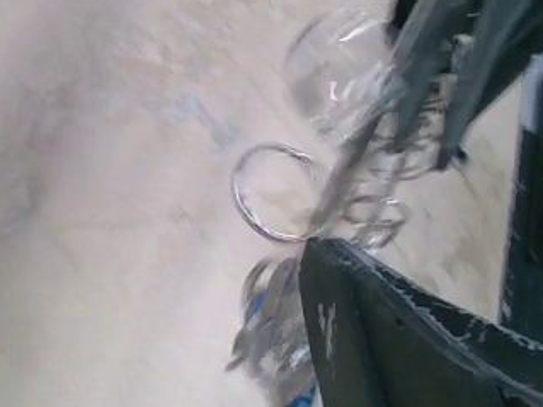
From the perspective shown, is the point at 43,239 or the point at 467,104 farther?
the point at 43,239

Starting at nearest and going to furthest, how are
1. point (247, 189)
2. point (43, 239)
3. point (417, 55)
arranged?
point (417, 55), point (43, 239), point (247, 189)

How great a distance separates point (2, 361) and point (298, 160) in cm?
26.4

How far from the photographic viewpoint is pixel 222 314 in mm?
500

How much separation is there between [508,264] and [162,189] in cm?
28.6

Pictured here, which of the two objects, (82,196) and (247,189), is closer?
(82,196)

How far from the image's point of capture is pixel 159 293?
1.591 feet

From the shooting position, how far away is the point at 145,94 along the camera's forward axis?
21.10 inches

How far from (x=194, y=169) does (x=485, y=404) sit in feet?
1.499

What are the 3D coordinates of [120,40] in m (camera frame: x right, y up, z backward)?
(-0.116, 0.125, -0.543)

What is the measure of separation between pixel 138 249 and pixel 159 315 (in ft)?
0.150

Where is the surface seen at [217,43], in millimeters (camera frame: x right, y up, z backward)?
(-44, 129, -581)

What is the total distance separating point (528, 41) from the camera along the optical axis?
0.909 ft

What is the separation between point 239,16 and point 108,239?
0.230 m

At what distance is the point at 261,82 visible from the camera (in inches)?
23.04

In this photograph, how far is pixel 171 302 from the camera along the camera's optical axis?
487 mm

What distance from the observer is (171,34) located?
565 millimetres

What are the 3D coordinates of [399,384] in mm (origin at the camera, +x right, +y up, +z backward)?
(16, -24, -105)

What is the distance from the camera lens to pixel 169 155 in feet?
1.726

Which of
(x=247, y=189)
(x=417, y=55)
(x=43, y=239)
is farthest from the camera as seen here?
(x=247, y=189)

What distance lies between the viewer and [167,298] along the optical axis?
487 mm
